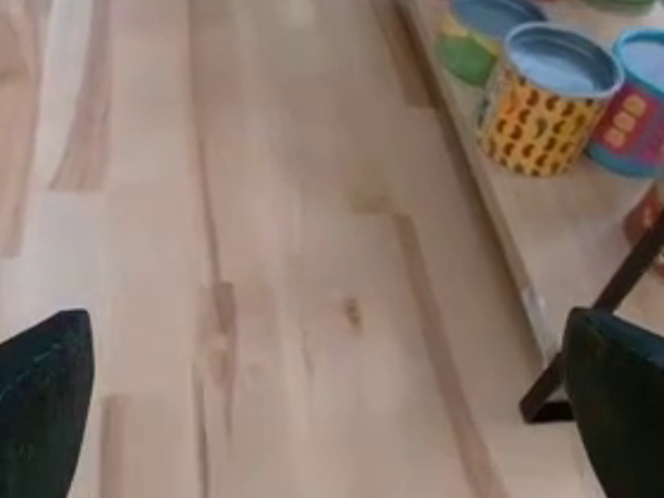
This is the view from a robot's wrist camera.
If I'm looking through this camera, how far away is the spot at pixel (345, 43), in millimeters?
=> roughly 562 millimeters
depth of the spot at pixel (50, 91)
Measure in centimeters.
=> roughly 48 centimeters
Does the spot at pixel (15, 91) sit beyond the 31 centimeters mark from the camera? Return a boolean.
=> true
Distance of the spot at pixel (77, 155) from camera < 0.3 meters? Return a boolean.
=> false
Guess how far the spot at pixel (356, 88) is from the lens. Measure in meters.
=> roughly 0.53 meters
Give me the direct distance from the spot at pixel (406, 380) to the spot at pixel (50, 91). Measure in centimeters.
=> roughly 28 centimeters
